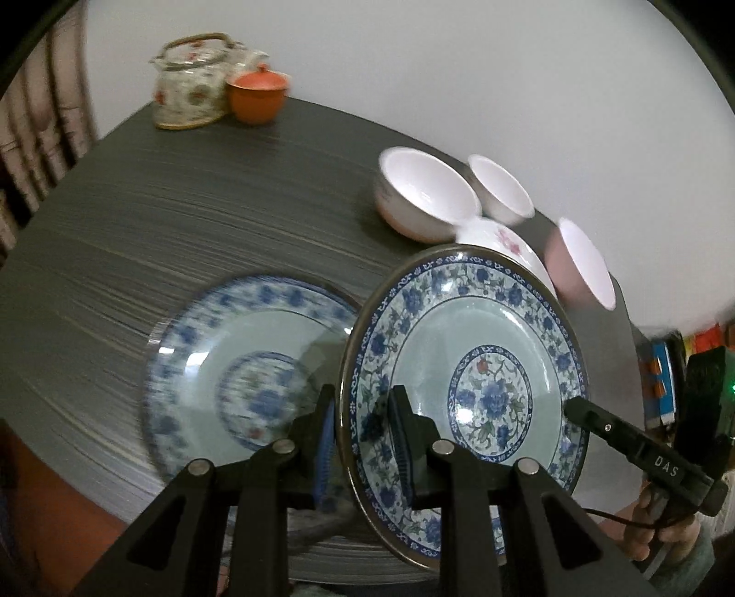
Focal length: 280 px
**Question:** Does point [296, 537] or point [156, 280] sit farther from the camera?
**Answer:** Point [156, 280] sits farther back.

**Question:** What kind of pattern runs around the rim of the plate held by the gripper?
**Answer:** A blue floral pattern runs around its rim.

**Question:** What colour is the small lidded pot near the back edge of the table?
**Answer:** Orange

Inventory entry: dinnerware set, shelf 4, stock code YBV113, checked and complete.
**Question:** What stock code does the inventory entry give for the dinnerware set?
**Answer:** The stock code is YBV113.

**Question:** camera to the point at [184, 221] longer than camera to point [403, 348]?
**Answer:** Yep.

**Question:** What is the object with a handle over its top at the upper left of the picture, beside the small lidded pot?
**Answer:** It is a teapot with a floral design.

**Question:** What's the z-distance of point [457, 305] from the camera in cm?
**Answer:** Roughly 16.1 cm from the viewpoint.

